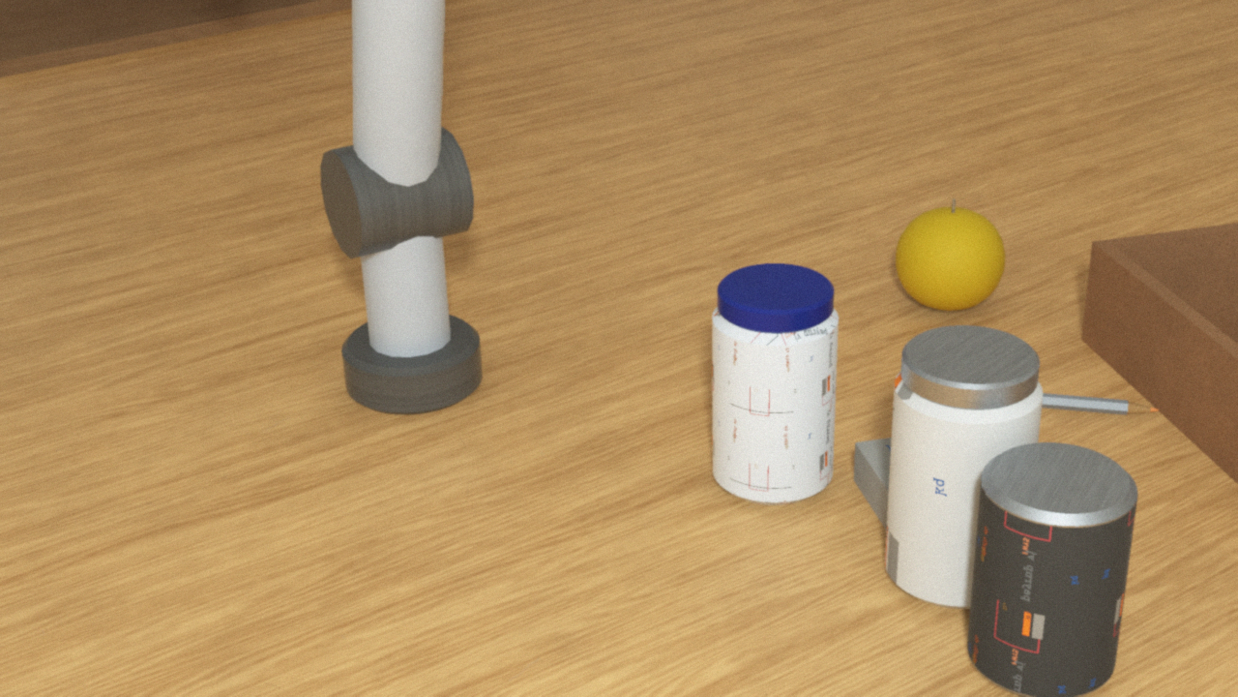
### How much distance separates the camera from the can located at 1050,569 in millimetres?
798mm

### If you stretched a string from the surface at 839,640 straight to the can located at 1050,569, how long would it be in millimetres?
134mm

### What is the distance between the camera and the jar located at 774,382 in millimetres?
958mm

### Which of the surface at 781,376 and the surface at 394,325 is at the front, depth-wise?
The surface at 781,376

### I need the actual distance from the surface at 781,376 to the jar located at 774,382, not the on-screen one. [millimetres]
6mm

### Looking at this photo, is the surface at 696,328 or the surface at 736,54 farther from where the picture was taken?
The surface at 736,54

